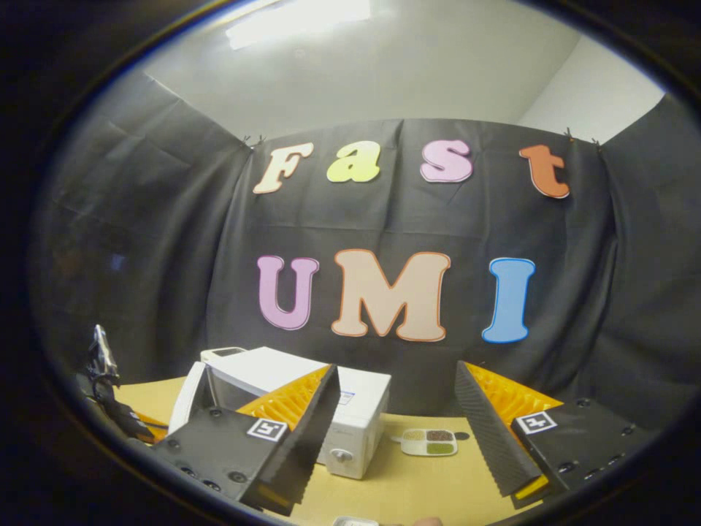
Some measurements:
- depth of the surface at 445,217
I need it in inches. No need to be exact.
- 27 in
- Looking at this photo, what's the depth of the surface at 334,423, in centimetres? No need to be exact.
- 31 cm
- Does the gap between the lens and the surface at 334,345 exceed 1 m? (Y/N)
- N
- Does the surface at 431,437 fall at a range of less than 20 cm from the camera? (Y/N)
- N
